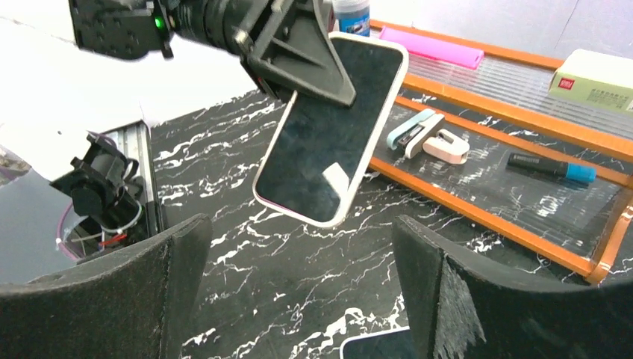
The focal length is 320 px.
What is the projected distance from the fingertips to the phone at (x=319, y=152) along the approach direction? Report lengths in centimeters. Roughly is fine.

9 centimeters more.

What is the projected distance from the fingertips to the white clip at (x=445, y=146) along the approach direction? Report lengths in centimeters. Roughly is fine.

28 centimeters more.

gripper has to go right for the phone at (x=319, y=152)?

yes

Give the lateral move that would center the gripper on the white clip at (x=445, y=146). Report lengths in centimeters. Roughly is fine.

Best guess: 21 centimeters right.

